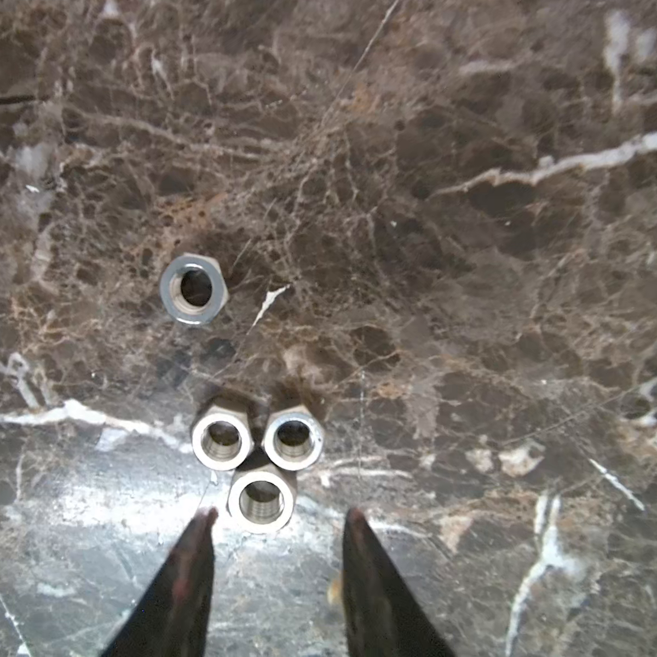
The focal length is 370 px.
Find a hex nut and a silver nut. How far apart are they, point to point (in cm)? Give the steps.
Hex nut: pixel (220, 434), depth: about 13.9 cm
Silver nut: pixel (191, 277), depth: about 13.0 cm
Offset across the image: about 5.5 cm
Depth offset = 13.9 - 13.0 = 0.9 cm
Total distance = sqrt(offset across the image^2 + depth offset^2) = sqrt(5.5^2 + 0.9^2) = 5.6 cm
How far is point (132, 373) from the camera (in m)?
0.137
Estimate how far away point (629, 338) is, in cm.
13.2
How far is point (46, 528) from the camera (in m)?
0.147
